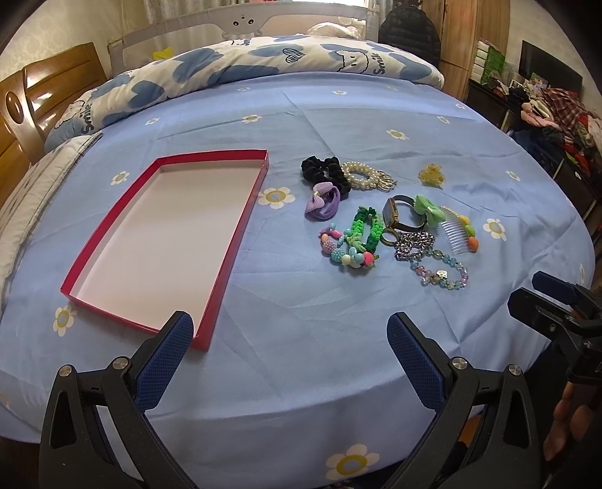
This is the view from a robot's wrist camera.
**Question:** Estimate how far the point at (271, 438) lies from the point at (124, 84) in the physical scene. (Unit: cm) Tell me briefly.
**Answer:** Around 114.1 centimeters, point to point.

**Question:** the point at (124, 84) vs the point at (242, 287), which is further away
Tell me briefly.
**Answer:** The point at (124, 84) lies farther out.

**Question:** Distance of the point at (217, 210) from the lens (cm)? Tell me briefly.
**Answer:** That's 28.5 centimeters.

**Question:** In three-dimensional space, how far apart are the point at (242, 287) and the point at (214, 410) (cm)? Tell me briefly.
**Answer:** It's about 11.5 centimeters.

**Question:** Which one is closer up, the point at (93, 208) or the point at (271, 438)? Tell me briefly.
**Answer:** The point at (271, 438).

**Question:** Calculate the distance from the point at (218, 225) to the point at (217, 210). (Unit: cm) Tell me briefly.
**Answer:** About 2.8 centimeters apart.

**Question:** Between the point at (214, 410) and the point at (218, 225), which is further from where the shot was taken? Tell me briefly.
**Answer:** The point at (218, 225) is further.

